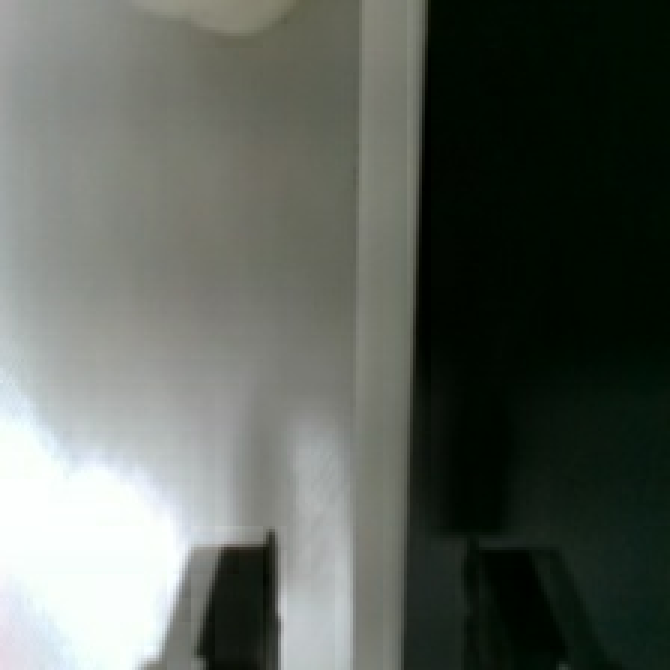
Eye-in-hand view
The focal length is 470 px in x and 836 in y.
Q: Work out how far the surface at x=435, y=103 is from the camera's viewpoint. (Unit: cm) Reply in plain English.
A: The surface at x=435, y=103 has a depth from the camera of 8.3 cm.
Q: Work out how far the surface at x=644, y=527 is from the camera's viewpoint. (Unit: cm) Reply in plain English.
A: The surface at x=644, y=527 has a depth from the camera of 9.6 cm.
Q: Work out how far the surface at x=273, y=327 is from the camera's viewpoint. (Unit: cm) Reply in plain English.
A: The surface at x=273, y=327 has a depth from the camera of 8.9 cm.
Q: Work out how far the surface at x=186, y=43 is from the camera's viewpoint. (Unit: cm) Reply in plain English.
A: The surface at x=186, y=43 has a depth from the camera of 8.0 cm.
